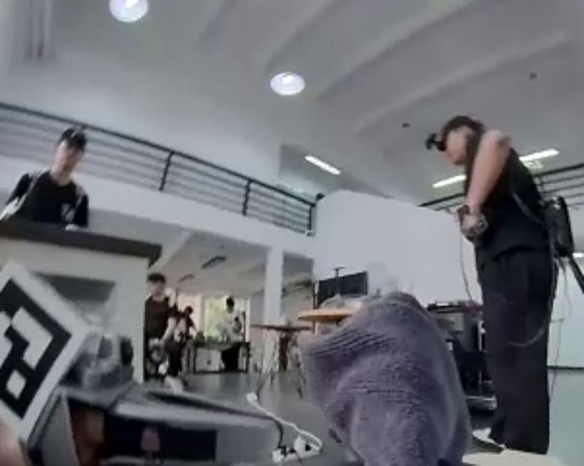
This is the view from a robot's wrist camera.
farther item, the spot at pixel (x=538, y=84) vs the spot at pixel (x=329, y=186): the spot at pixel (x=329, y=186)
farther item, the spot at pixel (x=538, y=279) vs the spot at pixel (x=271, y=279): the spot at pixel (x=271, y=279)
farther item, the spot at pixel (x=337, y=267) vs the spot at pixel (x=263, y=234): the spot at pixel (x=263, y=234)
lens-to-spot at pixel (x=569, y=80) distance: 3.86 m
